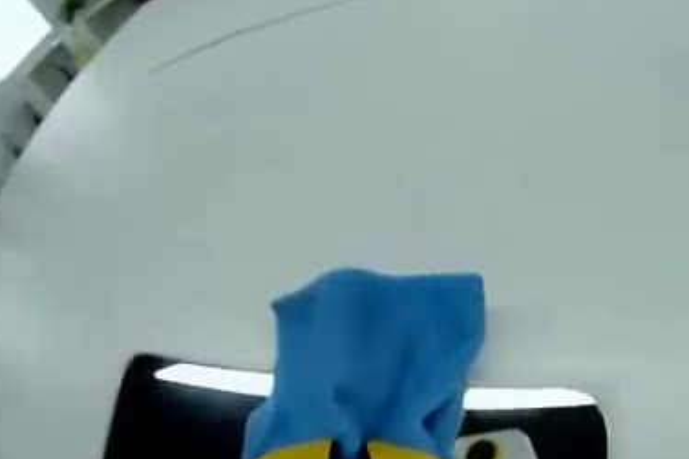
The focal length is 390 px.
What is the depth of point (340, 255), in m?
0.181
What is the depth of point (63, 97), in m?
0.666
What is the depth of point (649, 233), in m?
0.125
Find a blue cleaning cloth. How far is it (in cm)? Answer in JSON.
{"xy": [375, 352], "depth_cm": 11.1}
